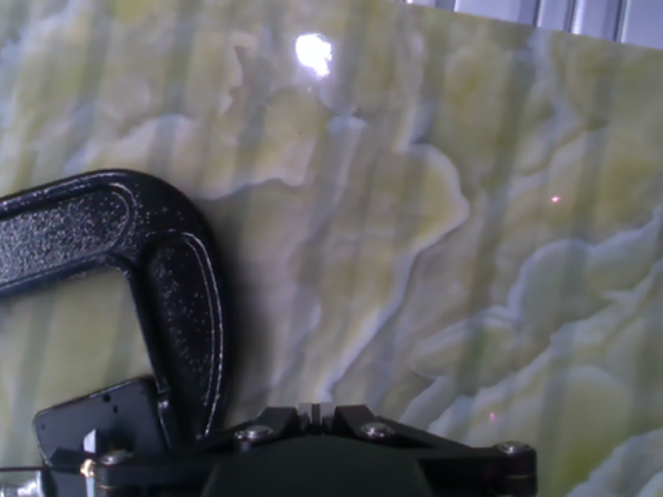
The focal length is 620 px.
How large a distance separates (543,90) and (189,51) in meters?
0.169

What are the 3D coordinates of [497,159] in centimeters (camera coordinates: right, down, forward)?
(7.8, -4.2, 29.4)

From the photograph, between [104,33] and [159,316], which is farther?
[104,33]

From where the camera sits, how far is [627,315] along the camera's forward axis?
0.290 metres

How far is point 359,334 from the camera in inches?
11.49

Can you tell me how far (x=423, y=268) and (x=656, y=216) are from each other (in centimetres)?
11.0

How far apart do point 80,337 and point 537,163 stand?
0.752 ft

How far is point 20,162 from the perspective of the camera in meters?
0.298

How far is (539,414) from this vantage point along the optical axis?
289mm

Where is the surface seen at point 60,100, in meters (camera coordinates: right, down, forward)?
(-0.130, -0.071, 0.299)

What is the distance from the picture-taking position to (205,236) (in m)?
0.279

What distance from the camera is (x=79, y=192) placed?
0.282 metres

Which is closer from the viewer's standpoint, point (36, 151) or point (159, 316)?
point (159, 316)

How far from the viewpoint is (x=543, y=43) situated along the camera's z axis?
0.971 feet

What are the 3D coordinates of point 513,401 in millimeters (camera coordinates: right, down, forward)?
(84, 70, 289)

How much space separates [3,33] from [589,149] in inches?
11.19

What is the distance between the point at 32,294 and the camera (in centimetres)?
29.3

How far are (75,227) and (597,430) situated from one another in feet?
0.834

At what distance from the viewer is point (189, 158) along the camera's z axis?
29.7cm

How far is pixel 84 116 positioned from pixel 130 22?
0.165 feet

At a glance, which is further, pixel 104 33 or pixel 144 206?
pixel 104 33
